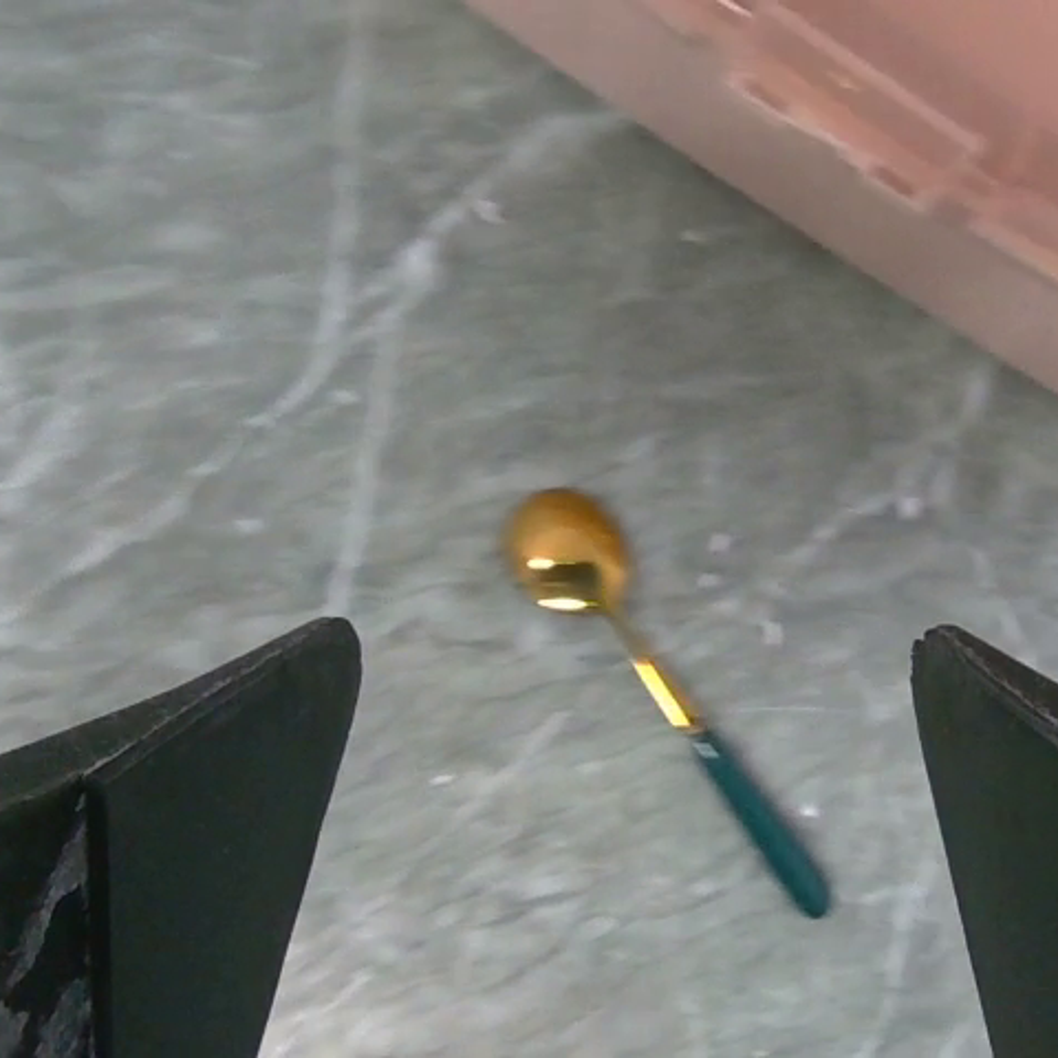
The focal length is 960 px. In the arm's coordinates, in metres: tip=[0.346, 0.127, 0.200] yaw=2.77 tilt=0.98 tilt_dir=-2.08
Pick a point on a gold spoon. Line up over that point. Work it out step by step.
Gold spoon: at (567, 549)
Spot straight below the gripper: (550, 632)
Gap right in the picture: about 0.005 m
Gap up in the picture: about 0.029 m
Picture right, in the arm's axes = (cos(yaw), sin(yaw)) = (cos(2.77), sin(2.77)) = (-0.932, 0.363)
Picture up, in the arm's axes = (-sin(yaw), cos(yaw)) = (-0.363, -0.932)
Move = gap right * picture right + gap up * picture up = 0.005 * (-0.932, 0.363) + 0.029 * (-0.363, -0.932) = (-0.015, -0.025) m
Goal = tip + move = (0.346, 0.127) + (-0.015, -0.025) = (0.331, 0.102) m
Length of the move = sqrt((-0.015)^2 + (-0.025)^2) = 0.029 m
Lined up before moving (within 0.02 m)? 0.029 >= 0.02, so no
